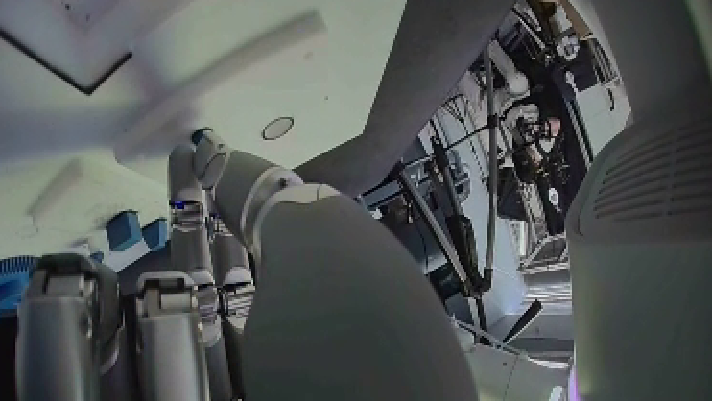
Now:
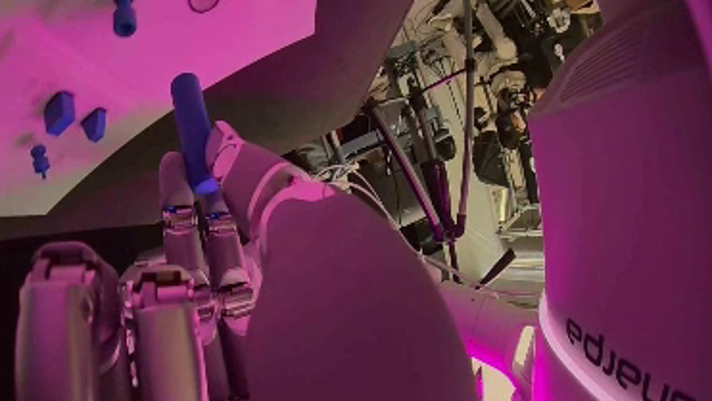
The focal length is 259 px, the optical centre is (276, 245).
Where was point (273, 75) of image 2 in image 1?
[319, 168]
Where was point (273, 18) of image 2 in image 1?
[330, 129]
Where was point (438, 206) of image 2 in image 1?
[465, 262]
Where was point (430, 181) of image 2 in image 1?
[456, 236]
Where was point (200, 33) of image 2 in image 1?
[265, 152]
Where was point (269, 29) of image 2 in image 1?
[325, 138]
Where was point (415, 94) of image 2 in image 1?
[439, 153]
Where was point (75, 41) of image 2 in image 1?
[146, 171]
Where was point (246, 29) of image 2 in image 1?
[305, 142]
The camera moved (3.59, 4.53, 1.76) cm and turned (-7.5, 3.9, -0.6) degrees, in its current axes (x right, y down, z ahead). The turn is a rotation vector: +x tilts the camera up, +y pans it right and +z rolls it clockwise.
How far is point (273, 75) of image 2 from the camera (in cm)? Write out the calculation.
Match in image 1: (319, 168)
Lens distortion: too large to triangulate
Depth by eye: about 28.2 cm
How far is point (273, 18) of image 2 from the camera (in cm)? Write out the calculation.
Match in image 1: (330, 129)
Lens distortion: too large to triangulate
Depth by eye: about 18.6 cm
